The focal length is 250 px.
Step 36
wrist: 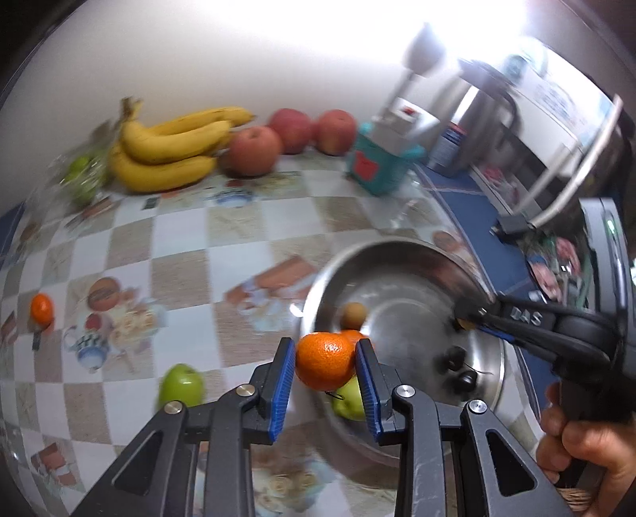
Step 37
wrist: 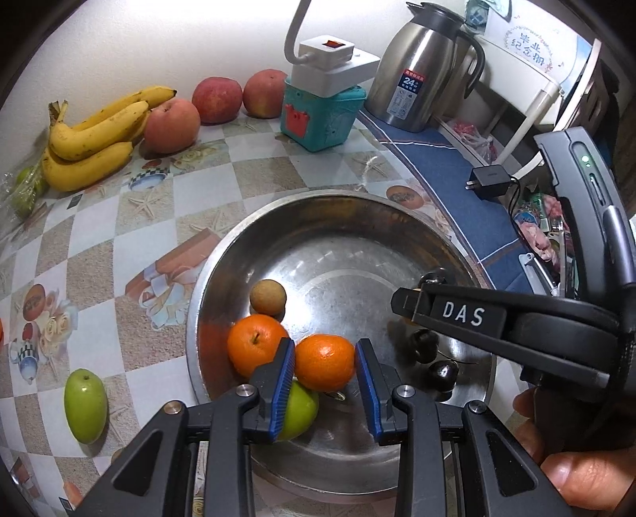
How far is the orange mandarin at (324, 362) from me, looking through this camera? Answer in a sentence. I'd estimate 11.1 cm.
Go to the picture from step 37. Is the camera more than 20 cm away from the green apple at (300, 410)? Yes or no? no
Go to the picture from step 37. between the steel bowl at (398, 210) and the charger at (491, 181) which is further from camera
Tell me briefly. The charger, I'd say.
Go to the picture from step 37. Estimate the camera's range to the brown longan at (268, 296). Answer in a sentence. It's about 15.8 cm away.
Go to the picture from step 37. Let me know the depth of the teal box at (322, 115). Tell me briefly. Looks like 22.0 cm.
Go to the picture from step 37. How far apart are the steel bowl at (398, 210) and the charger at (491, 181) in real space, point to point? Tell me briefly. Roughly 23.8 cm in a straight line.
